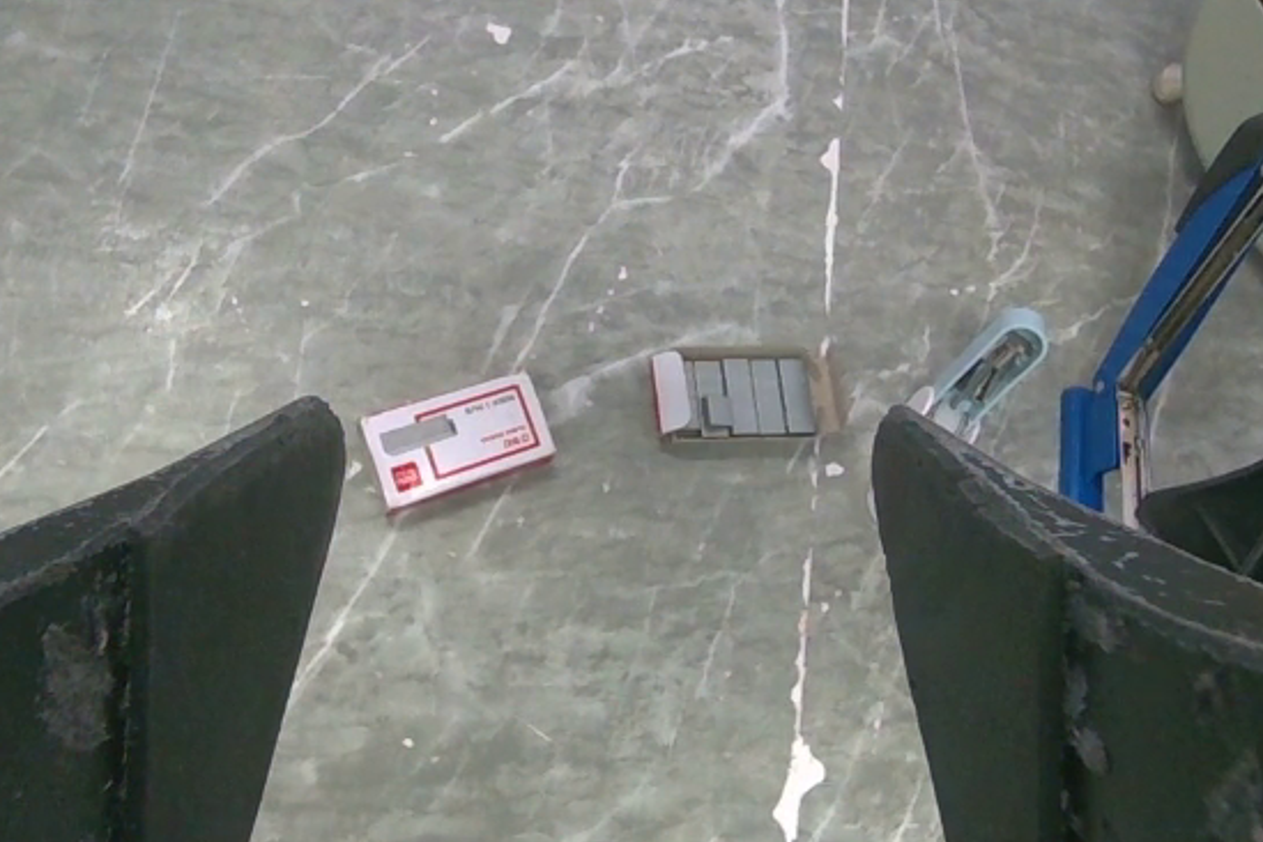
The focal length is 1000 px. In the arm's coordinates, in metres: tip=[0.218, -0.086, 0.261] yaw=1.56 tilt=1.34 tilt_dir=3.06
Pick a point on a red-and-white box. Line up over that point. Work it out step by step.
Red-and-white box: at (454, 440)
Going straight down, the gripper lands at: (417, 627)
Error right in the picture ~ 0.005 m
Error up in the picture ~ 0.068 m
Picture right, in the arm's axes = (cos(yaw), sin(yaw)) = (cos(1.56), sin(1.56)) = (0.011, 1.000)
Picture up, in the arm's axes = (-sin(yaw), cos(yaw)) = (-1.000, 0.011)
Move = error right * picture right + error up * picture up = 0.005 * (0.011, 1.000) + 0.068 * (-1.000, 0.011) = (-0.068, 0.006) m
Goal = tip + move = (0.218, -0.086) + (-0.068, 0.006) = (0.150, -0.080) m
Length of the move = sqrt((-0.068)**2 + 0.006**2) = 0.068 m
Lined up before the move (within 0.02 m)? 0.068 >= 0.02, so no
